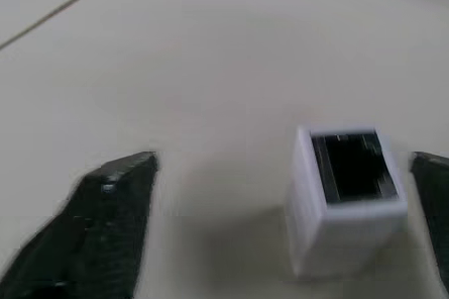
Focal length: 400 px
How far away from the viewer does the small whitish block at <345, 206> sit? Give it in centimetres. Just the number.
8.0
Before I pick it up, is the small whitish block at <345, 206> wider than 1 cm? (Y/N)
Y.
